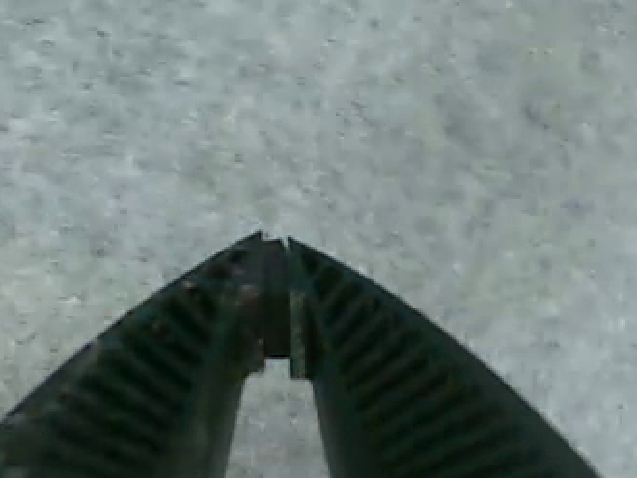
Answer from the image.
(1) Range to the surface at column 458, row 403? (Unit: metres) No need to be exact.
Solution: 0.10
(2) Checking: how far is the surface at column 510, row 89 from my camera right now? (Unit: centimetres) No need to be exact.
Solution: 28
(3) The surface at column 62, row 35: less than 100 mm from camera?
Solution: No.
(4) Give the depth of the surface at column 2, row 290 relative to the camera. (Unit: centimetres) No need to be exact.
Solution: 23
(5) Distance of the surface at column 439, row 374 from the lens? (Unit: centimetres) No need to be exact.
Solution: 11
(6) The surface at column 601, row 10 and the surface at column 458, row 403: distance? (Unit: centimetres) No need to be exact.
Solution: 23
